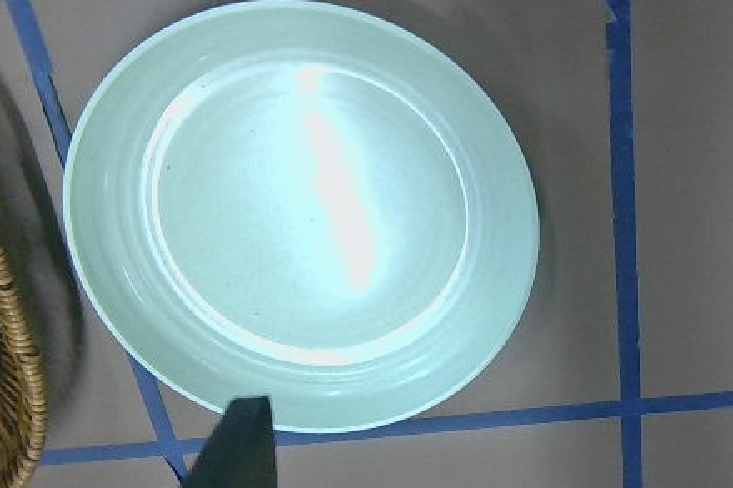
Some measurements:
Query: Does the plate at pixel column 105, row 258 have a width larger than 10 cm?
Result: yep
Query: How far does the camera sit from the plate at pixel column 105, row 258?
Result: I'd say 33.7 cm.
